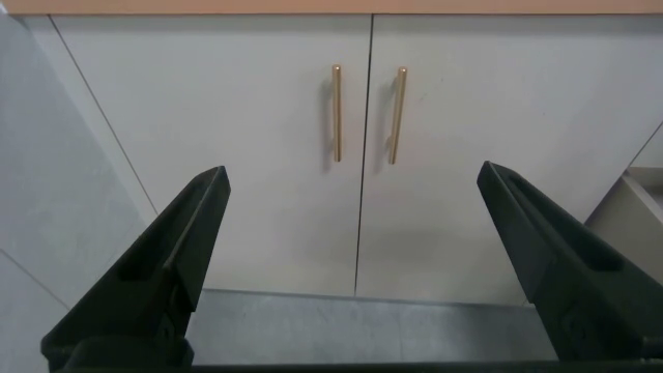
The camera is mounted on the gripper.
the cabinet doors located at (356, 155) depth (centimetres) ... 51.2
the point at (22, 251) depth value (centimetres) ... 41.2
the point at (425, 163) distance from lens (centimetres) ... 51.5
